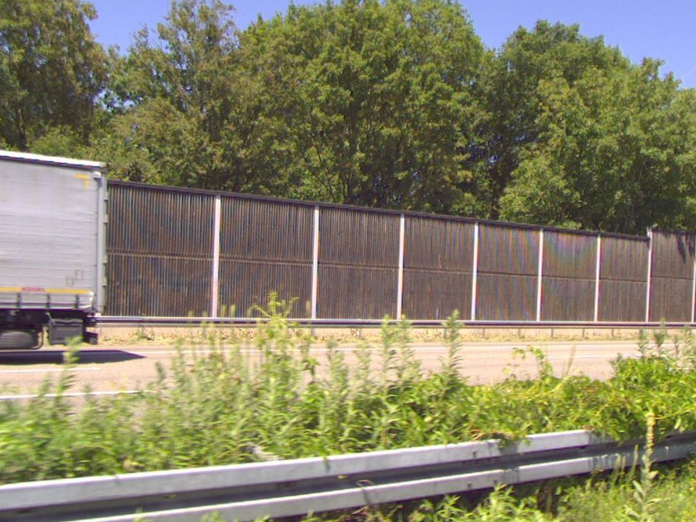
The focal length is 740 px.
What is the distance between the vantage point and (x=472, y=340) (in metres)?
25.6

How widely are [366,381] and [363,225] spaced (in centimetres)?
2444

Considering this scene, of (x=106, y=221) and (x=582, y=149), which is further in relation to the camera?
(x=582, y=149)

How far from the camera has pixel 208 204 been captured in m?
25.4

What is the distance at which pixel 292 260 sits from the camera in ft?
89.1

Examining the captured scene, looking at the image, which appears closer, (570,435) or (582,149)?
(570,435)

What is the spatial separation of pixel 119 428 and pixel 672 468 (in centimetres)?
426

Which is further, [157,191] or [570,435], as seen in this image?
[157,191]

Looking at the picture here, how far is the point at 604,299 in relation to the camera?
121ft

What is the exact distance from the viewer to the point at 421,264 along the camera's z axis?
30.5 m

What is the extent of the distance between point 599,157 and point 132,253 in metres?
29.8

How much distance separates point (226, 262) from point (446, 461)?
21866mm

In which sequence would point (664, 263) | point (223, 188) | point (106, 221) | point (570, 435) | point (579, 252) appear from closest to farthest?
point (570, 435) < point (106, 221) < point (223, 188) < point (579, 252) < point (664, 263)

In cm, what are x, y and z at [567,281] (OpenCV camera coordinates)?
(1042, 100, 3539)

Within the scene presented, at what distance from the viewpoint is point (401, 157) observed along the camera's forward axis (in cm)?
3162

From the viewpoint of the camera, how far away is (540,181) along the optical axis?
37.3 metres

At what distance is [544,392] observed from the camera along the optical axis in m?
5.08

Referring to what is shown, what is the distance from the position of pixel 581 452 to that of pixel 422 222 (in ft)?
83.8

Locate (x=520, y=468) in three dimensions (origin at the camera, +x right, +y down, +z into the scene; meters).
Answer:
(1.10, 1.28, 4.72)

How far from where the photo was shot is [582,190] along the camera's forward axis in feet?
126

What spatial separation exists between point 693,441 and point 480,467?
81.1 inches

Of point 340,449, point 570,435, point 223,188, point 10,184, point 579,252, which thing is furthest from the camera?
point 579,252

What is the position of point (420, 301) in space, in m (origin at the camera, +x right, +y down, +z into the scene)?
(2.96, 1.63, 30.47)
